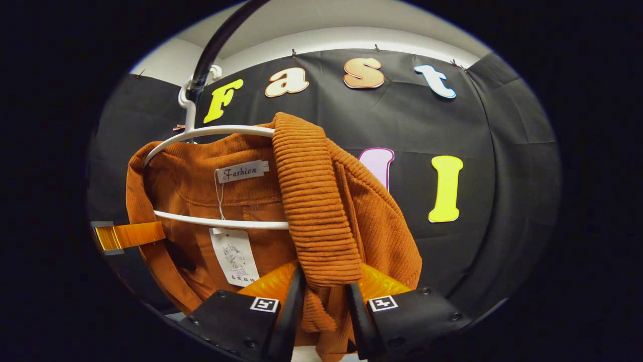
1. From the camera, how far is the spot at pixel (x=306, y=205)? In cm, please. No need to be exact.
10 centimetres.
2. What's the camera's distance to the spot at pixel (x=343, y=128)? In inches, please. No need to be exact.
23 inches.
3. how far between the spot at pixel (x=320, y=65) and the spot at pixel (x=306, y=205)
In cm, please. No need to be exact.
86 centimetres.
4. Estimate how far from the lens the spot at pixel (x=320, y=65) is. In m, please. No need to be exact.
0.59 metres.
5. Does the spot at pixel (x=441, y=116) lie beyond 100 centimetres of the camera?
No.
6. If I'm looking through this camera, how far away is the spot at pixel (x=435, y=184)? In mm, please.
487 millimetres.
